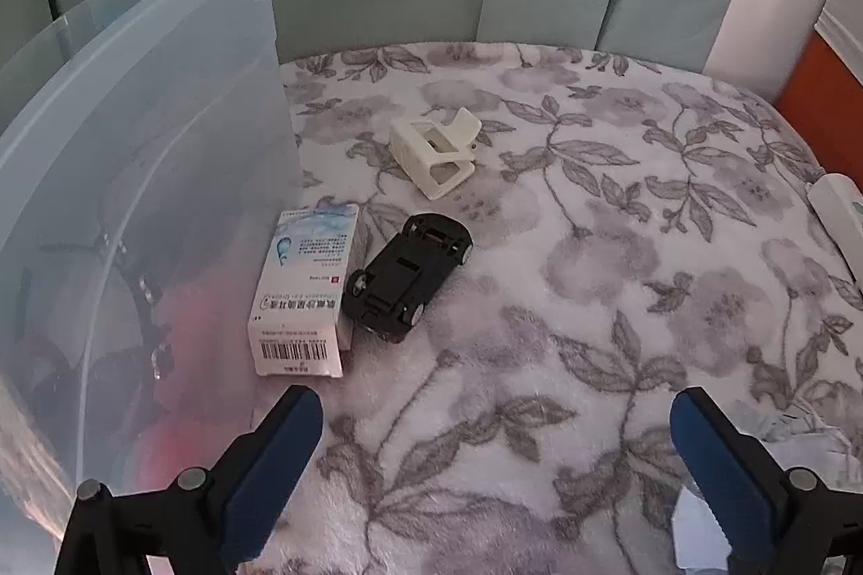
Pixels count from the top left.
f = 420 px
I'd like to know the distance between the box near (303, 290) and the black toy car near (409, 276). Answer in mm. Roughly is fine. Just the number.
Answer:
48
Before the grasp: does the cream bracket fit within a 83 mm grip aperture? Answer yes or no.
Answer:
yes
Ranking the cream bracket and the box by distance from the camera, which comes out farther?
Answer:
cream bracket
